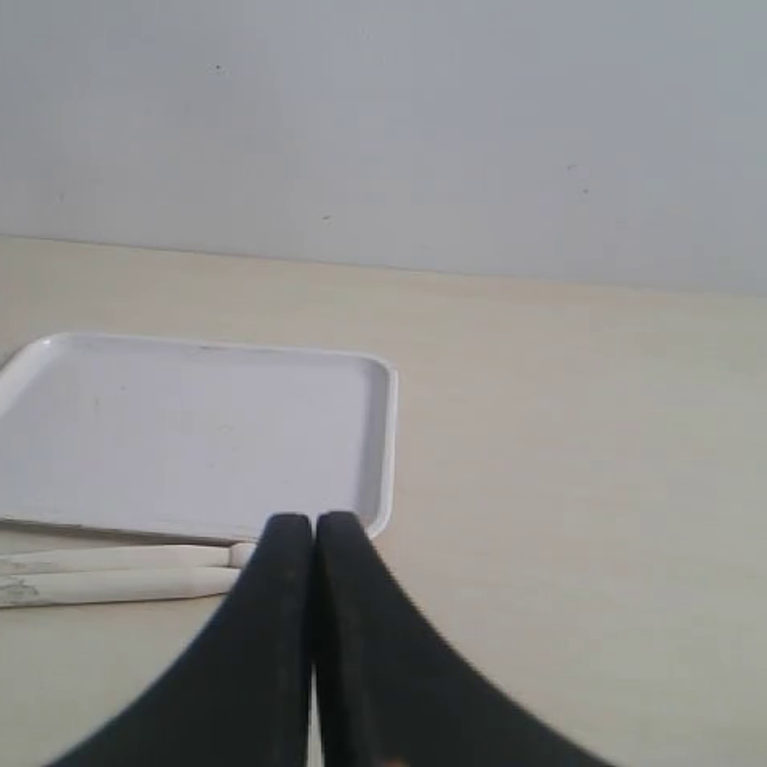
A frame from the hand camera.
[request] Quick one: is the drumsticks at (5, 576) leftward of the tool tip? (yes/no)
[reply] Yes.
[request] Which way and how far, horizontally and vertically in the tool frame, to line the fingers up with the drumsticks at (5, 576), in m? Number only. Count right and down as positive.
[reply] (-0.142, 0.157)
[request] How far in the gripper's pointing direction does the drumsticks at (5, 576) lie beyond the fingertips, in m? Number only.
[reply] 0.217
